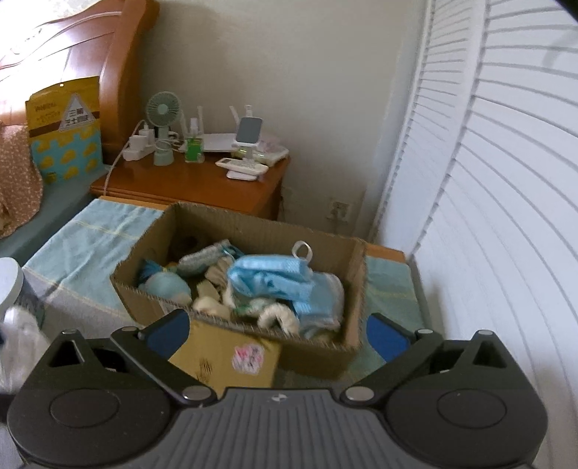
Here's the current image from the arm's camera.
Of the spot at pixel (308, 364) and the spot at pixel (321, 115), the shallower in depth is the spot at pixel (308, 364).
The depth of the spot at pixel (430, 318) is 0.310 m.
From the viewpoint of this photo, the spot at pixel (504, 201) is 0.206 m away.
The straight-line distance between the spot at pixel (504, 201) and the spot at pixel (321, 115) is 0.689 m.
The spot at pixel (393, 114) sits 0.733 m from the camera.
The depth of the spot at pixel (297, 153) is 0.880 m.
